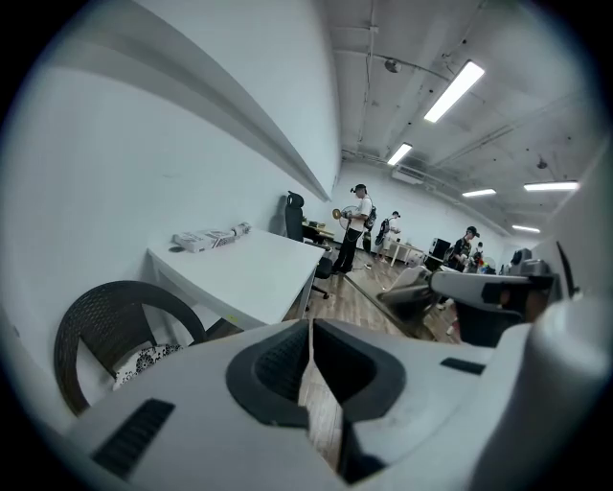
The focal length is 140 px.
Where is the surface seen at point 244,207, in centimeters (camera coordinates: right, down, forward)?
(-46.5, -28.0, 98.6)

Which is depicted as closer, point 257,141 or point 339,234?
point 257,141

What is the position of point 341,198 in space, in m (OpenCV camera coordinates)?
(1.191, -1.697, 5.010)

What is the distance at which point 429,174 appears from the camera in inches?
143.57

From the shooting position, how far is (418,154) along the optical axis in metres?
3.14

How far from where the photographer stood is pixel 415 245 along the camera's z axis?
4.64 meters

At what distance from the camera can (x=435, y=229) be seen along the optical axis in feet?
14.45

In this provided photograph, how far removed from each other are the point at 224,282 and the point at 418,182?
5946mm

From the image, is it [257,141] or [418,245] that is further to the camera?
[418,245]

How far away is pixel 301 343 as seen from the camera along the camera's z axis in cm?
8.9

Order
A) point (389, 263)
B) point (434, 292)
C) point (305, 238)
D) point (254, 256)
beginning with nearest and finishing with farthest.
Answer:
point (434, 292) < point (254, 256) < point (305, 238) < point (389, 263)

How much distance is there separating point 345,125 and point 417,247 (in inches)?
184.51

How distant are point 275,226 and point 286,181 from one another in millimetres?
525

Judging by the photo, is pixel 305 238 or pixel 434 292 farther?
pixel 305 238

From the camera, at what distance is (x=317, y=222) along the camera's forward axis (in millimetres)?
2626

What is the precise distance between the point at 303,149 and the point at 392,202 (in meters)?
4.63

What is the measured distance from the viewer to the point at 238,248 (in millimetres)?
659

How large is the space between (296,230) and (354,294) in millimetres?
1282

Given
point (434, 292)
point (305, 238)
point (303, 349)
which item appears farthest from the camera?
point (305, 238)

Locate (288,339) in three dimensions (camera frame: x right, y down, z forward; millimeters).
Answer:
(-12, 57, 80)

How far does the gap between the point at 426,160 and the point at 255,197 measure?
499.7cm

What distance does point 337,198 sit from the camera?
16.505 ft

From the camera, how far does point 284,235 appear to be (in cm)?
196.6
